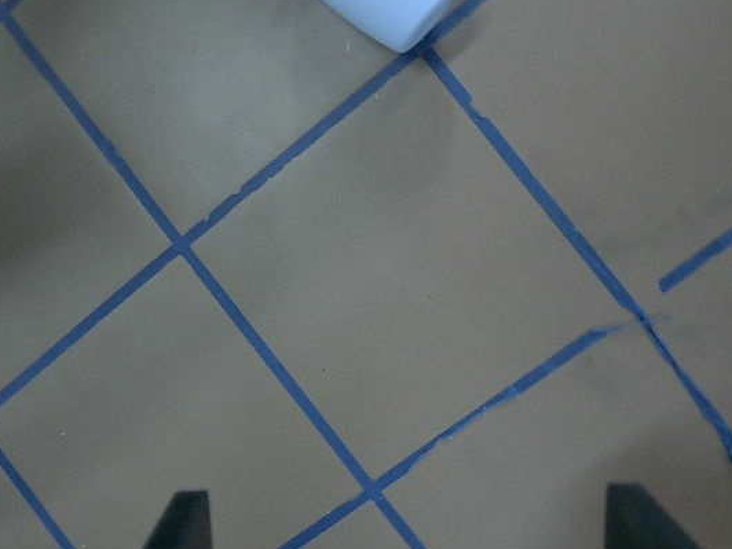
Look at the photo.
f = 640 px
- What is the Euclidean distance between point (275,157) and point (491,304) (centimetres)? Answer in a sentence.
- The distance separating point (275,157) and point (491,304) is roughly 19.5 centimetres.
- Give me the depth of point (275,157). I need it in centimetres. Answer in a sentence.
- The z-distance from the camera to point (275,157) is 48.2 centimetres.
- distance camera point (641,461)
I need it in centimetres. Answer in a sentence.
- Point (641,461) has a depth from the camera of 46.6 centimetres.
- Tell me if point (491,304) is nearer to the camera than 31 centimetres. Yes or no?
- No.
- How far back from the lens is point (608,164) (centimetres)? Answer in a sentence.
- Along the camera's viewing axis, point (608,164) is 45.2 centimetres out.
